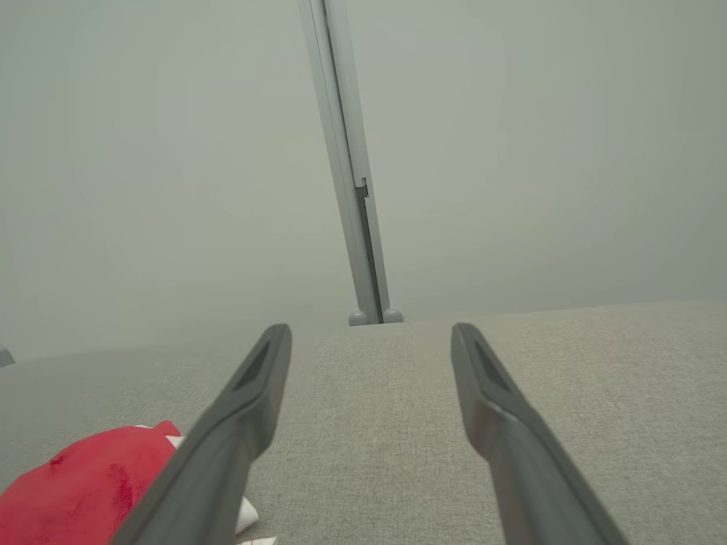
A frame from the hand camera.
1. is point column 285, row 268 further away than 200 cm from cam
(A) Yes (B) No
B
